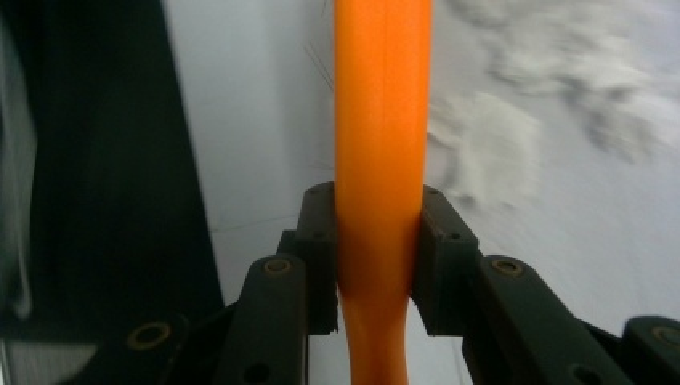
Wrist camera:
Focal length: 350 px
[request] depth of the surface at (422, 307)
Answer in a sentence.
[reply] I'd say 84 mm.
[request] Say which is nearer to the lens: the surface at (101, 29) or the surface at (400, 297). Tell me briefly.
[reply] Going with the surface at (400, 297).
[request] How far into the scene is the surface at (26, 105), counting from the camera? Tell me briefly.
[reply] Roughly 180 mm from the viewpoint.
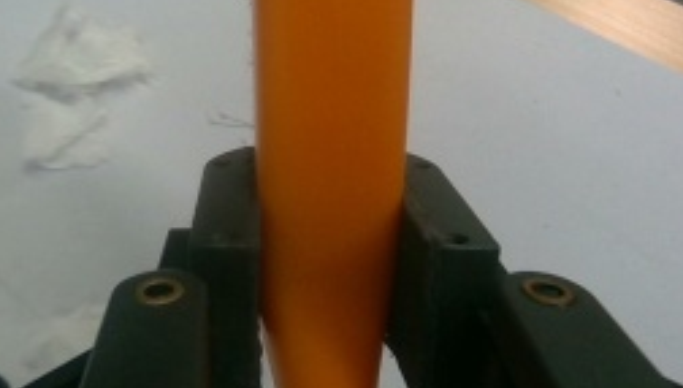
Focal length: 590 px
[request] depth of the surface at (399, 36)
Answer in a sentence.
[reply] I'd say 80 mm.
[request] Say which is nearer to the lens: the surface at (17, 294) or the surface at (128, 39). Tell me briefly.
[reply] Going with the surface at (17, 294).
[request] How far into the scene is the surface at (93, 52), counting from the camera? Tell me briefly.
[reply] Roughly 270 mm from the viewpoint.
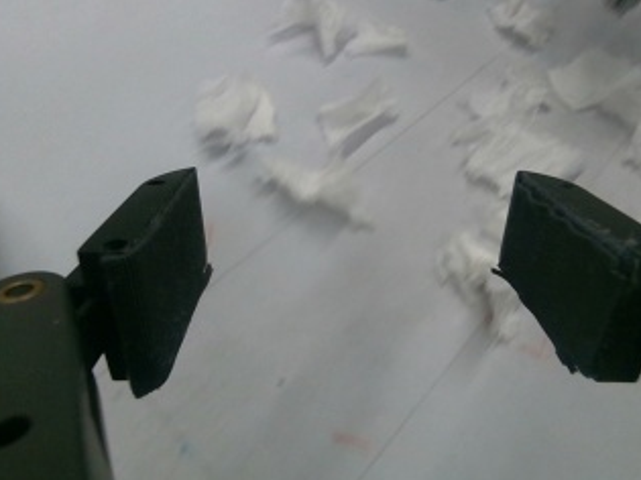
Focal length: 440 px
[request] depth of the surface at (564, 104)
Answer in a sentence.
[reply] I'd say 256 mm.
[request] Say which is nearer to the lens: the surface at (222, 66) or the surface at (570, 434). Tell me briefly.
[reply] Going with the surface at (570, 434).
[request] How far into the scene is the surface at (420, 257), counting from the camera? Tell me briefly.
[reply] Roughly 198 mm from the viewpoint.
